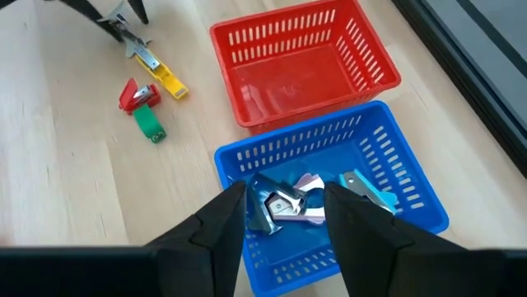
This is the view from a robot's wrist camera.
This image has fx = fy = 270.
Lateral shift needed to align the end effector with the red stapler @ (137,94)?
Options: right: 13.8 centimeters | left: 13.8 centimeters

left: 13.8 centimeters

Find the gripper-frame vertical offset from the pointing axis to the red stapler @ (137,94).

up: 1.2 centimeters

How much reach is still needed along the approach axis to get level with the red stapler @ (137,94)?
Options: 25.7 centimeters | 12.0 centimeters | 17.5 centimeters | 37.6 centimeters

17.5 centimeters

